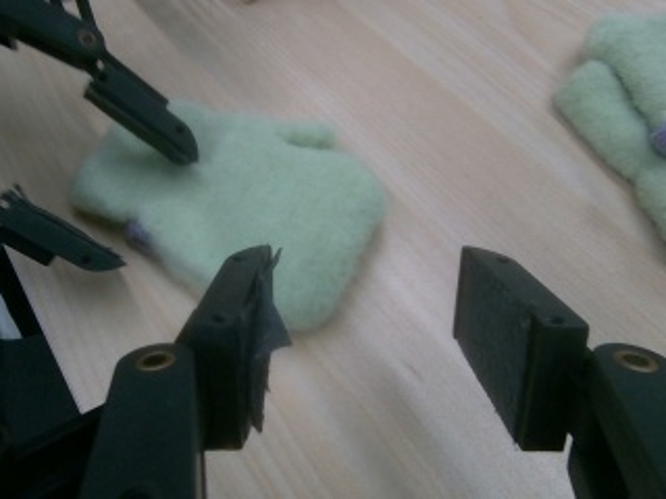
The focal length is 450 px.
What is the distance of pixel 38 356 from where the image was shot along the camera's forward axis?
0.797ft

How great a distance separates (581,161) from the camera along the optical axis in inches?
7.18

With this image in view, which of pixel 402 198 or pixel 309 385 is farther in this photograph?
pixel 402 198

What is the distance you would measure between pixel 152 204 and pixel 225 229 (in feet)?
0.10

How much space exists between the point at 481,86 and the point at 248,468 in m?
0.18

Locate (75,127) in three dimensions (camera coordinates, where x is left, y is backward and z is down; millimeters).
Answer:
(116, -200, -55)

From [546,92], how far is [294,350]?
0.16 meters

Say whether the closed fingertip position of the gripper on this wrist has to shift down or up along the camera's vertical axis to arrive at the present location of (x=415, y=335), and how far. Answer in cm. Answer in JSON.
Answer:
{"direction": "down", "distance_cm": 2.3}

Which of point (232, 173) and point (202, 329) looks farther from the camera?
point (232, 173)

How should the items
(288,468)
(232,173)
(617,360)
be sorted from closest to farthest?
(617,360) → (288,468) → (232,173)

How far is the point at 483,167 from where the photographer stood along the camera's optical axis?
0.599 ft

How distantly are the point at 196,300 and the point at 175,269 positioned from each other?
1.4 cm

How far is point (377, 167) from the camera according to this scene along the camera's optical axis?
18.4 cm

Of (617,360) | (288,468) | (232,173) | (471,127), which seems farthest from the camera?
(471,127)

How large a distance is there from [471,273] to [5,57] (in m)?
0.25

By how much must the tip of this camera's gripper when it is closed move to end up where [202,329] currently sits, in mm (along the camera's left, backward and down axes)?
(26, 45, 6)

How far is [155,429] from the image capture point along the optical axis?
5.2 cm

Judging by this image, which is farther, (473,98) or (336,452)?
(473,98)

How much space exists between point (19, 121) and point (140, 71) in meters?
0.06

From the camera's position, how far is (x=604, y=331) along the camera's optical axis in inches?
5.97

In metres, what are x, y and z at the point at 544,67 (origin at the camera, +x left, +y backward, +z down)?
(-0.096, -0.207, -0.083)

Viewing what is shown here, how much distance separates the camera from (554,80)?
20.3cm

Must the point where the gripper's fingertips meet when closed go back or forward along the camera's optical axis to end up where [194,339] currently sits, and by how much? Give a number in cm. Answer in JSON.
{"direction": "back", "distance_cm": 4.5}

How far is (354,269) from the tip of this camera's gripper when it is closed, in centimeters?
4.7

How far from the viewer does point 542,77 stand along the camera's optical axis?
0.20 metres

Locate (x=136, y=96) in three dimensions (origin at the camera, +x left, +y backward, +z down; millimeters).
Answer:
(66, -150, -51)

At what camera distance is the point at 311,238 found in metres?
0.15
